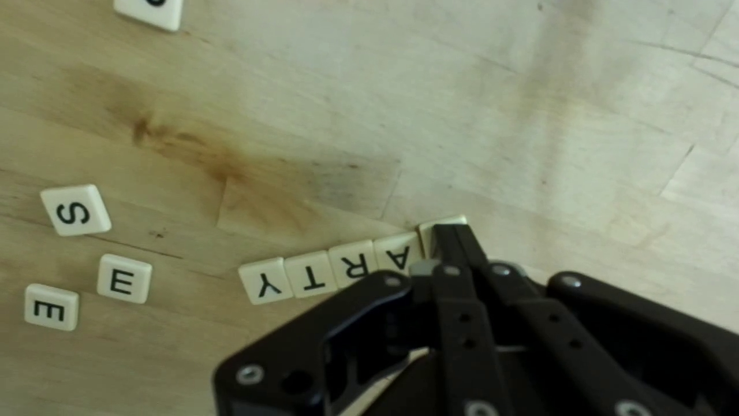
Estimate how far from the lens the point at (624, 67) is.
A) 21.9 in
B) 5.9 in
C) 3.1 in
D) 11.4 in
B
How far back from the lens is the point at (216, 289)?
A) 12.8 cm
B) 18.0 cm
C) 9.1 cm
B
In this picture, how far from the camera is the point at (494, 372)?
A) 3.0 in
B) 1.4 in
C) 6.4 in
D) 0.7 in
A
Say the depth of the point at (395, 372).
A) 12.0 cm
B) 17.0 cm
A
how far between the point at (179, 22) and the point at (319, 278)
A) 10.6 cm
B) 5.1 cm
A
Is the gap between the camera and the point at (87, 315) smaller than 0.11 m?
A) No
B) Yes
A
